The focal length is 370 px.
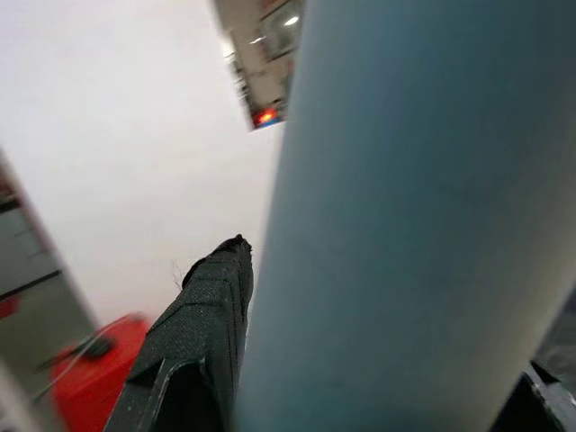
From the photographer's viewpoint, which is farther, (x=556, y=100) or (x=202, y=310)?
(x=202, y=310)

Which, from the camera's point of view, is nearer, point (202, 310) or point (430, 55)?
point (430, 55)

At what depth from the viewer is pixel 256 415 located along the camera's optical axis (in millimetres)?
63

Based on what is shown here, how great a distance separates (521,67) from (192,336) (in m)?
0.062

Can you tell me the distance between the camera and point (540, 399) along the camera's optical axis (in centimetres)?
6.2

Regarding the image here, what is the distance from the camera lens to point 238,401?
0.065 metres

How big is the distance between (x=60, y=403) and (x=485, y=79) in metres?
1.078

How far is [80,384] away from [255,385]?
3.337ft

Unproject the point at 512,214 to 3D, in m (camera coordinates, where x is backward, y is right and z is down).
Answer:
(-0.045, 0.028, 0.000)

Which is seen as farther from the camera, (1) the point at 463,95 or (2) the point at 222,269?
(2) the point at 222,269

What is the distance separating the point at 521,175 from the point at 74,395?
106.5cm

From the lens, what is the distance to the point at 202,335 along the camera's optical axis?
6.4cm

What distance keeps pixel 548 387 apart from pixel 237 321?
0.057m

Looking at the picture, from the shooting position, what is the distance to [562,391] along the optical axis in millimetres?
63

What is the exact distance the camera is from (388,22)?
0.124 ft

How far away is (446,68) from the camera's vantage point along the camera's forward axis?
0.040 metres

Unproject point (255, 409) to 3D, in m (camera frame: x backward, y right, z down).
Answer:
(-0.062, -0.006, 0.034)

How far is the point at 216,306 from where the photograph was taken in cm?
6.8

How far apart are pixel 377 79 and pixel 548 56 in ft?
0.060

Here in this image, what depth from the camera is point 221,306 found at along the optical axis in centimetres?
6.8

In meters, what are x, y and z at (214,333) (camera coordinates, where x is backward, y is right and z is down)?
(-0.064, -0.013, 0.021)
